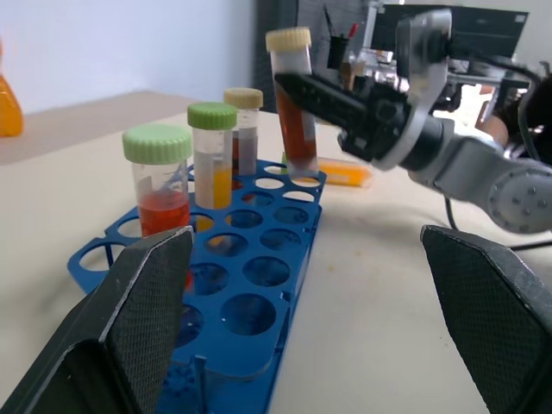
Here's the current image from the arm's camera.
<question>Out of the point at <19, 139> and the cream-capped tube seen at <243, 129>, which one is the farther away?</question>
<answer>the point at <19, 139></answer>
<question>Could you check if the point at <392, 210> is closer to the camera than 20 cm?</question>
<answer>no</answer>
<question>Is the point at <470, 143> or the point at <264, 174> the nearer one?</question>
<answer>the point at <470, 143></answer>
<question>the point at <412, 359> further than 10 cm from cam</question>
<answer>yes</answer>
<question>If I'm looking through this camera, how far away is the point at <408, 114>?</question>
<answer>approx. 25.4 cm</answer>
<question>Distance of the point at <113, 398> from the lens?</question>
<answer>approx. 6.1 cm</answer>
